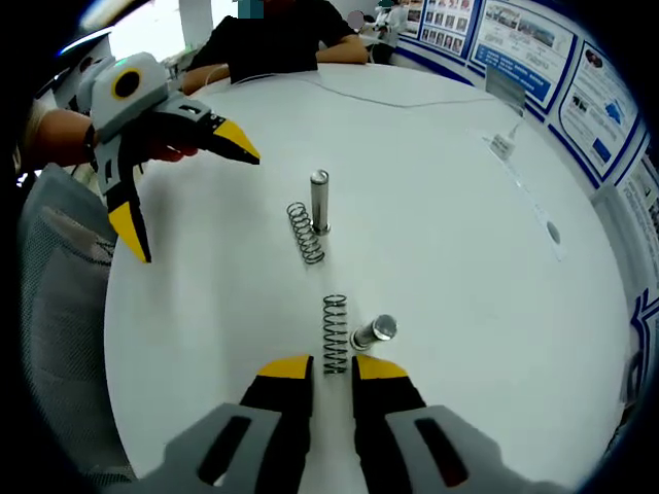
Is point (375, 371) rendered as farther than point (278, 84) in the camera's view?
No

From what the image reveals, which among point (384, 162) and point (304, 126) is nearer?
point (384, 162)

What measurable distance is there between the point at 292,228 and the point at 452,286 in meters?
0.139

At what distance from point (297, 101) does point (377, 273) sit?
319mm

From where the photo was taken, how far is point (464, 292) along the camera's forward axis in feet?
0.509

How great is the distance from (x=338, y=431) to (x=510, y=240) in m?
0.248

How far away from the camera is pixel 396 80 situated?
1.309ft

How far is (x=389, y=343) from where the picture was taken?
0.448ft

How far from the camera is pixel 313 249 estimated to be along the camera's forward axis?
0.542ft

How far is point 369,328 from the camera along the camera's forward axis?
0.305 feet

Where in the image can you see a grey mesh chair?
[57, 309]

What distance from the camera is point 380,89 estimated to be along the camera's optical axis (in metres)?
0.350

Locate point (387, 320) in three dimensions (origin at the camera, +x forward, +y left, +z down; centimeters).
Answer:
(8.8, -2.3, 2.8)

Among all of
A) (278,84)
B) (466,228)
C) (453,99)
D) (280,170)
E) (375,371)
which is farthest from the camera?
(453,99)

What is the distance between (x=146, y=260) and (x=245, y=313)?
8.0 cm

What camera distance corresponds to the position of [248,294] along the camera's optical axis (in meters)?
0.147

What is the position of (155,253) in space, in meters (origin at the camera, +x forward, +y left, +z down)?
(0.157, 0.170, -0.001)

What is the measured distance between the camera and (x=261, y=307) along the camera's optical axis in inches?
5.67
